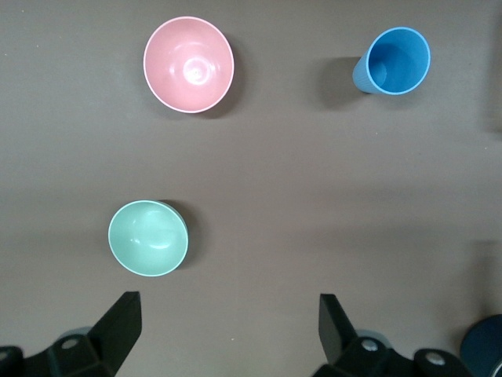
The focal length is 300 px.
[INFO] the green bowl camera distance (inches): 21.8
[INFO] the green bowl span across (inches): 5.2
